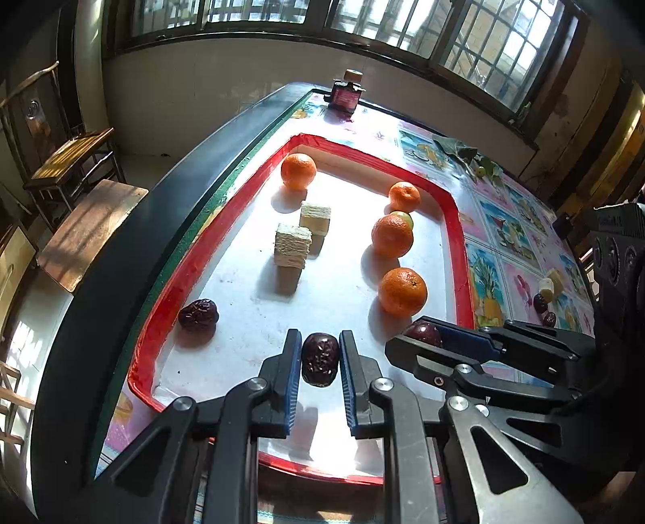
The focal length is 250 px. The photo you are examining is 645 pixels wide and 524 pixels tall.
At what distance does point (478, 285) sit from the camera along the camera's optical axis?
0.232 metres

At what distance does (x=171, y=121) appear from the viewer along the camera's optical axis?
1.112 m

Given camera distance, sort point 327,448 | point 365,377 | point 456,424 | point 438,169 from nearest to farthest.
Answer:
point 456,424
point 365,377
point 327,448
point 438,169

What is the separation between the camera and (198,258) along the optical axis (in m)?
0.152

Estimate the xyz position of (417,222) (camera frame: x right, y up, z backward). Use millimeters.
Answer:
(110, 56, -259)

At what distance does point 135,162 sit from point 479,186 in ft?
6.364

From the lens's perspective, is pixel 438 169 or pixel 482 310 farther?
pixel 438 169

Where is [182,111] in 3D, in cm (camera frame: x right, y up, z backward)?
(-80.6, 94.6, -106.2)

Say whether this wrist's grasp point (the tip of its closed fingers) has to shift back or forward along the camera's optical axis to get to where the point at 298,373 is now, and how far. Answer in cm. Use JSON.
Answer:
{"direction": "back", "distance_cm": 3.4}

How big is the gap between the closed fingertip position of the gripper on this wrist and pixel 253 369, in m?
0.049

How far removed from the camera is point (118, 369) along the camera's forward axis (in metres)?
0.116

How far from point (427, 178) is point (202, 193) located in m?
0.312

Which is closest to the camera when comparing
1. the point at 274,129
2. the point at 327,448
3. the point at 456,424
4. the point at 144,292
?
the point at 456,424

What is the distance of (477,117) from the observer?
0.920 m

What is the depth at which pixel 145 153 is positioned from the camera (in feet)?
4.236

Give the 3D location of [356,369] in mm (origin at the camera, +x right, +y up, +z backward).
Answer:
(14, -37, -89)

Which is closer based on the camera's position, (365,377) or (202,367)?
(365,377)

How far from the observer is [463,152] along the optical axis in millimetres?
430

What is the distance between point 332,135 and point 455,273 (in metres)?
0.273

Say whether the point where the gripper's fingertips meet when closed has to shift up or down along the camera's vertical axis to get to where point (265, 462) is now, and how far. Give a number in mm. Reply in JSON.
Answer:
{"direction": "down", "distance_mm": 54}

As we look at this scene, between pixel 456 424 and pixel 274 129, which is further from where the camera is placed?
pixel 274 129

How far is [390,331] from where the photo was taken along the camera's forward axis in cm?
17.8

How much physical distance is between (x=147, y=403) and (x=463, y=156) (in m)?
0.613

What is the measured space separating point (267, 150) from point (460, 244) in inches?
9.81

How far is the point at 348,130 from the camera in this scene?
0.368m

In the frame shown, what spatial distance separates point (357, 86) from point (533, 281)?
1.587ft

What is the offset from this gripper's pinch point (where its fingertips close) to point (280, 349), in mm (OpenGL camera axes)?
(-25, -15, -22)
